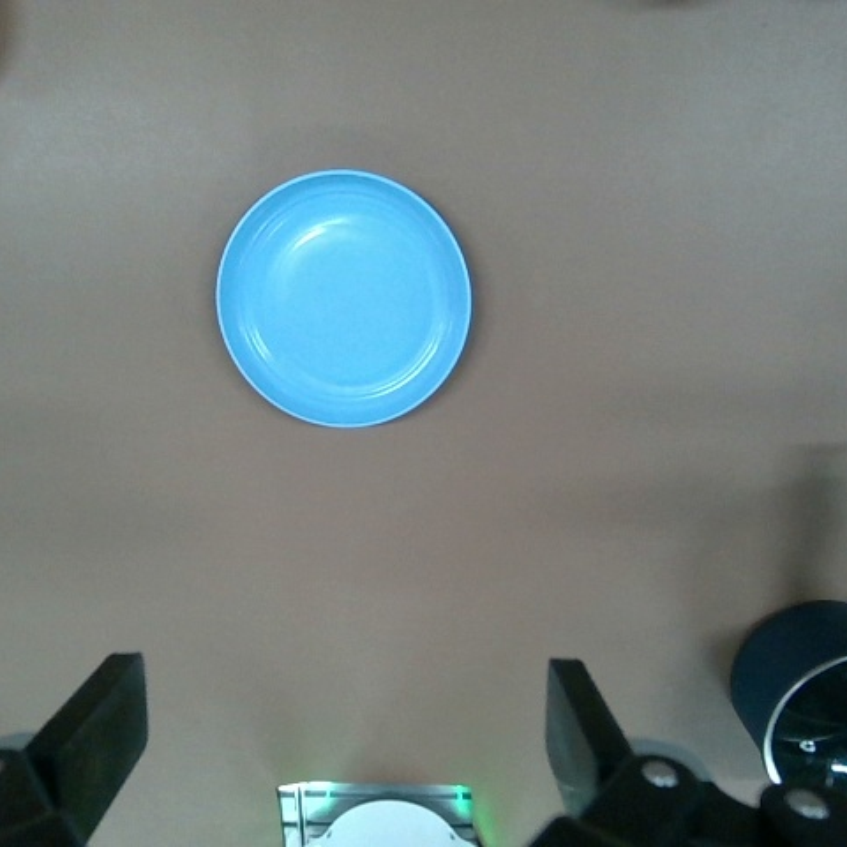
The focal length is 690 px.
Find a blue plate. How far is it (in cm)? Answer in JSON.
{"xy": [344, 290], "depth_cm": 54.4}
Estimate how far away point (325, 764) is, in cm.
67.4
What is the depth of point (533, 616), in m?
0.621
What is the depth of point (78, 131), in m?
0.526
